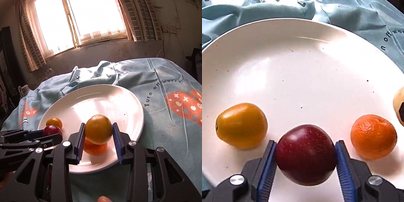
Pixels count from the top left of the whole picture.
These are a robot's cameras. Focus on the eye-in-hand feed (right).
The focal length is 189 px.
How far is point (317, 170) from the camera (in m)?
0.103
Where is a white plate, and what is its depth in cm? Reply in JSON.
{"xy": [305, 74], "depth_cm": 22.7}
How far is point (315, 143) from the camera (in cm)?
10.5
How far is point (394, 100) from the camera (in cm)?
14.2
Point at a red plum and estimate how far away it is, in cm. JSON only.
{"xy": [305, 158], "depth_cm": 10.1}
